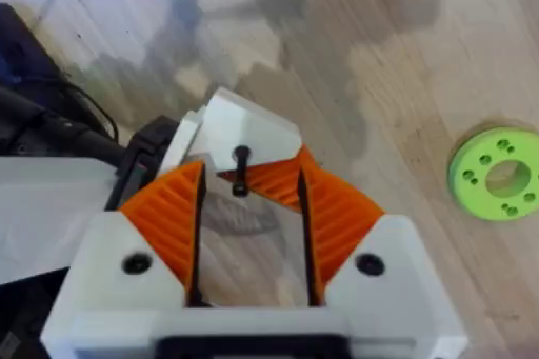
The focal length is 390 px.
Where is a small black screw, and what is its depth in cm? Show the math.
Pixel: (241, 170)
Opposite edges: (240, 196), (241, 145)
Size in the image = sqrt((241 - 240)^2 + (196 - 145)^2) = 51 px
Actual size: about 2.7 cm
Distance = focal length * actual size / size in the image = 390 * 2.7 / 51 = 20.6 cm
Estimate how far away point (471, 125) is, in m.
0.355
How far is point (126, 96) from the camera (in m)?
0.382
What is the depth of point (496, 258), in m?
0.401
